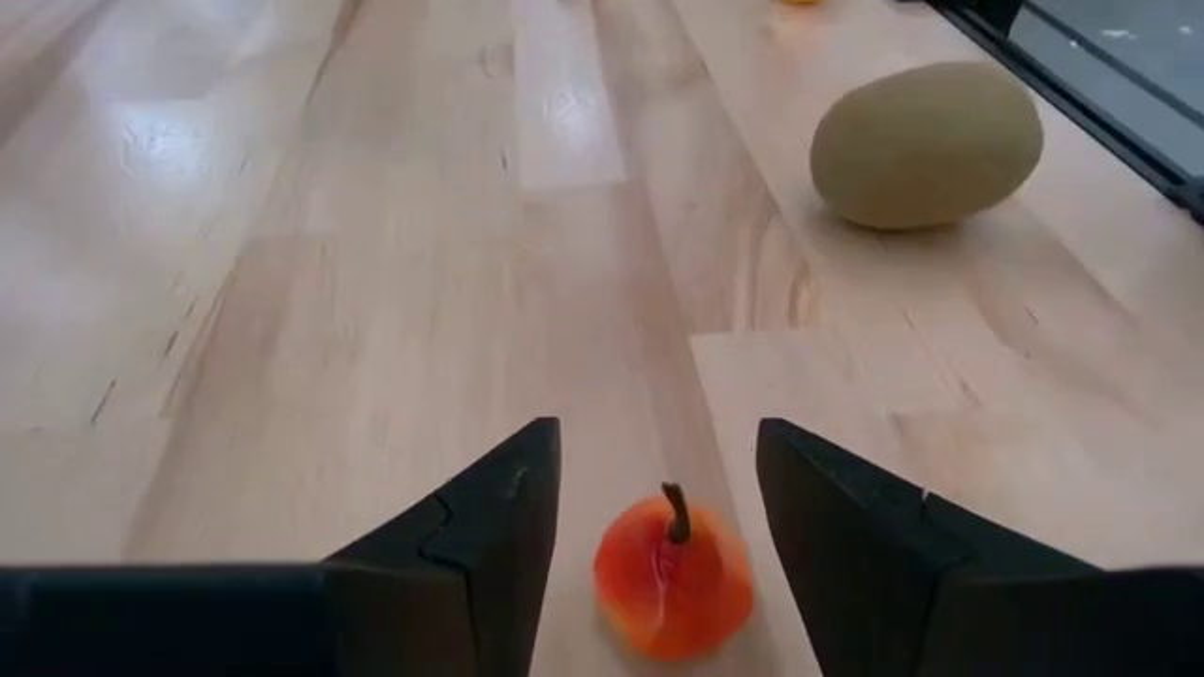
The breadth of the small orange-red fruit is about 2.8 cm.
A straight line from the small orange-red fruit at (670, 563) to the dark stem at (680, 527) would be 0.7 cm long.
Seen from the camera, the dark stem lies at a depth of 11.6 cm.
